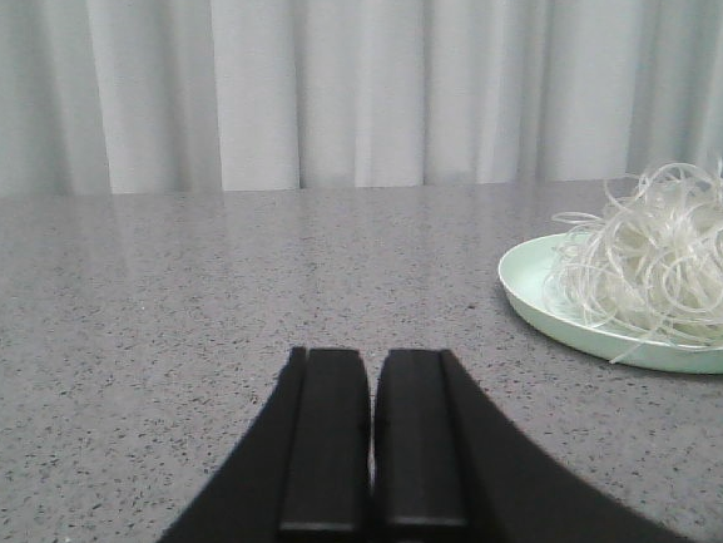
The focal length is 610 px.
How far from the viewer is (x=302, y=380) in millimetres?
102

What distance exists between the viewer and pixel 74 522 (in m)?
0.233

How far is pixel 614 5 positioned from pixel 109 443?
66.3cm

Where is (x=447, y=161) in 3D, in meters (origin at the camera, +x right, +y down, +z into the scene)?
(0.106, -0.135, 0.743)

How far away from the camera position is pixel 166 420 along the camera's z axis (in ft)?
0.957

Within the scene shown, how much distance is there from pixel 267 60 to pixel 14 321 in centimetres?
39.7

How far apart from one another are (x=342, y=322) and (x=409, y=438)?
292 mm

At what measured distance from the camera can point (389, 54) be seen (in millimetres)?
670

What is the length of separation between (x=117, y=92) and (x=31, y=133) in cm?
12.1

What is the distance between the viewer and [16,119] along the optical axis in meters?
0.703

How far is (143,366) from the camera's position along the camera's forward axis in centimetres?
33.9

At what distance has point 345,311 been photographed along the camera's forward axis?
15.64 inches

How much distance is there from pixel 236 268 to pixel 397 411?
0.397 metres

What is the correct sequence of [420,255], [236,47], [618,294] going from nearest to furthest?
[618,294] < [420,255] < [236,47]

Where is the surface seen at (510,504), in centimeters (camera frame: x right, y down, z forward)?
(1.7, 2.6, 7.0)

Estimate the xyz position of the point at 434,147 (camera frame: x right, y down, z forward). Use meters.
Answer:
(0.088, -0.151, 0.739)

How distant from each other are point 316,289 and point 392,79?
342mm

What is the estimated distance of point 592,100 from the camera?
0.709 metres

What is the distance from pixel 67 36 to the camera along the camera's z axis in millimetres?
682

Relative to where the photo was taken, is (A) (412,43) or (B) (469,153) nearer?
(A) (412,43)

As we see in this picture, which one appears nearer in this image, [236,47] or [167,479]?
[167,479]

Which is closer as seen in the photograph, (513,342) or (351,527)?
(351,527)

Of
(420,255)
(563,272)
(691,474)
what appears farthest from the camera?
(420,255)
